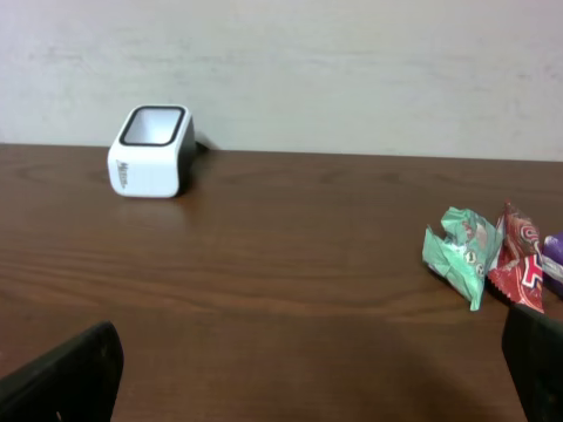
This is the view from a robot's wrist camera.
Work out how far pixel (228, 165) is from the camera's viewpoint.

582 mm

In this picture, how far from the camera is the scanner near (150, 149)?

476 mm

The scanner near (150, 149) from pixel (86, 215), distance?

110 mm

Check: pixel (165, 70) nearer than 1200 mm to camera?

yes

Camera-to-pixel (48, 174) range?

570 mm

